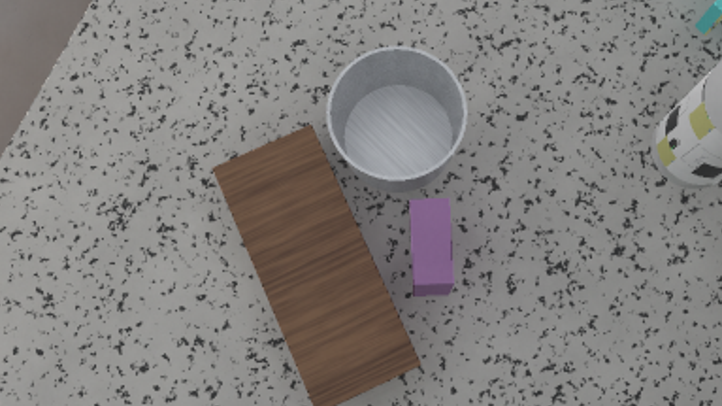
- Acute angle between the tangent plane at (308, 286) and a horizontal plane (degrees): 0°
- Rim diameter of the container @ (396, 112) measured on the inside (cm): 10.1 cm
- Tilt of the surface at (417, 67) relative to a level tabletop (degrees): 85°
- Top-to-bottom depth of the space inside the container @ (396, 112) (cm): 6.1 cm
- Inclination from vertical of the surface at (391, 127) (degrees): 90°
